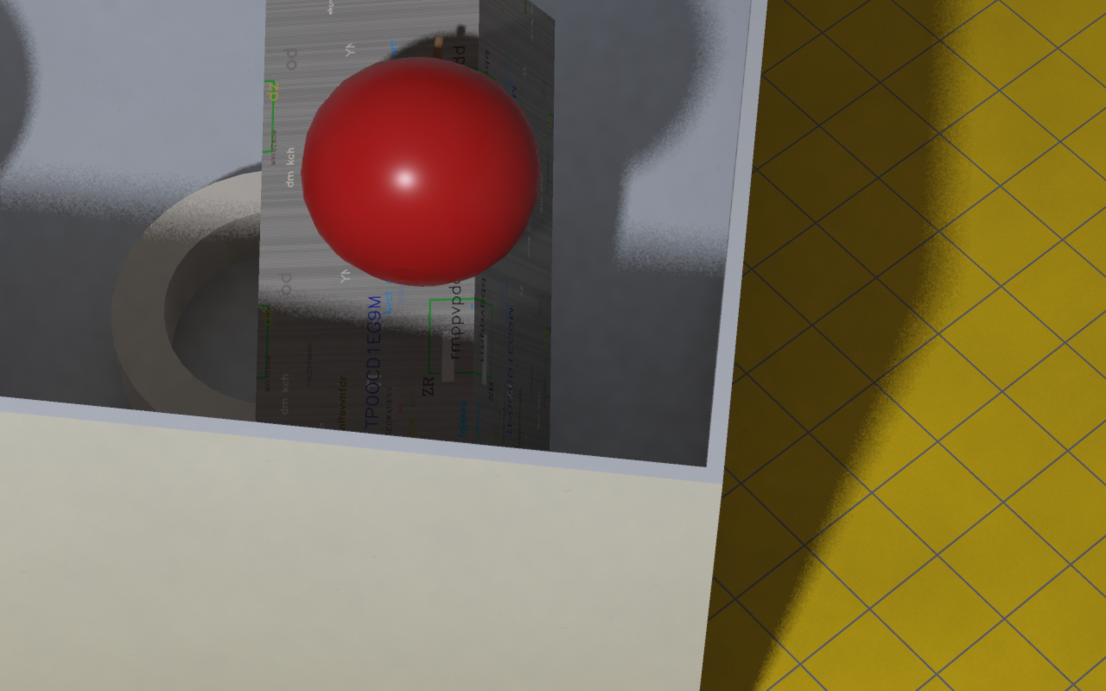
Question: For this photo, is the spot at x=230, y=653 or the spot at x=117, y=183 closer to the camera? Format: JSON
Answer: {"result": "spot at x=230, y=653"}

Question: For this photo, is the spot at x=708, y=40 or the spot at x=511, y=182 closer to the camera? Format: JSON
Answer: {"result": "spot at x=511, y=182"}

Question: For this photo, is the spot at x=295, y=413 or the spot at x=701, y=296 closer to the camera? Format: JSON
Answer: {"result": "spot at x=295, y=413"}

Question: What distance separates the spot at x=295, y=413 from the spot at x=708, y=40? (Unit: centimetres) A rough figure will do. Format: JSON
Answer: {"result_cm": 27}

